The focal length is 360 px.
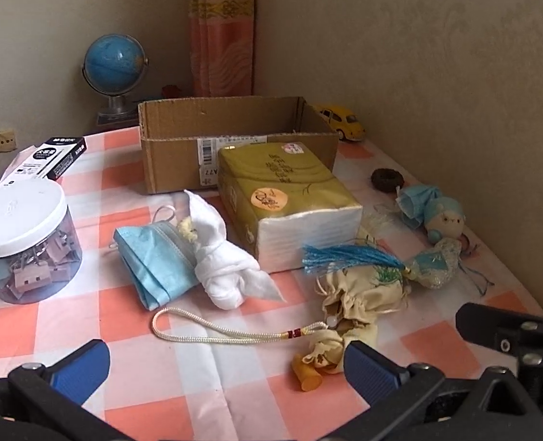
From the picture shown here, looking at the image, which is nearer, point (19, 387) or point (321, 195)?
point (19, 387)

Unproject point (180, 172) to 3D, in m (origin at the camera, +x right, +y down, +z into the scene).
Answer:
(-0.097, -0.053, 0.378)

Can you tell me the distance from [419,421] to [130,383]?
19.7cm

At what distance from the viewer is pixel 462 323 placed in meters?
0.148

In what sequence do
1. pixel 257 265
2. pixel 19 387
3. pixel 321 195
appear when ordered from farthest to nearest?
pixel 321 195
pixel 257 265
pixel 19 387

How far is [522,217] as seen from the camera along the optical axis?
0.332m

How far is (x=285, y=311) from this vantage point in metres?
0.273

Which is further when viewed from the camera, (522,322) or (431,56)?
(431,56)

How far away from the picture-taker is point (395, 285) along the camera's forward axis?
0.878 feet

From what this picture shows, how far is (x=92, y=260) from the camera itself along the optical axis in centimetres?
30.1

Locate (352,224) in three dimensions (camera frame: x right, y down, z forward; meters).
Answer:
(0.070, 0.003, 0.305)

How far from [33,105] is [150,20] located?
0.539m

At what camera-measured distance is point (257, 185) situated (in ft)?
0.999

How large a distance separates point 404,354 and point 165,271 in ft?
0.640

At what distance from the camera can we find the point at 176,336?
0.242 metres

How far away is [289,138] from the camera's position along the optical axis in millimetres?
390

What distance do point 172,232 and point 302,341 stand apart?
13.7 centimetres

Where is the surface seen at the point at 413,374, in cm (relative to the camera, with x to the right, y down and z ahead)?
(4.2, 4.2, 9.0)

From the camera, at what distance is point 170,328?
0.248 meters

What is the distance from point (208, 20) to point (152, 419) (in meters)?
0.920

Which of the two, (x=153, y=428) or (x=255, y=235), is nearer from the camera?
(x=153, y=428)

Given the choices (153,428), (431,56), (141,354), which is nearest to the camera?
(153,428)

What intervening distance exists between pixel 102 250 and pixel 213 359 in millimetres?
162
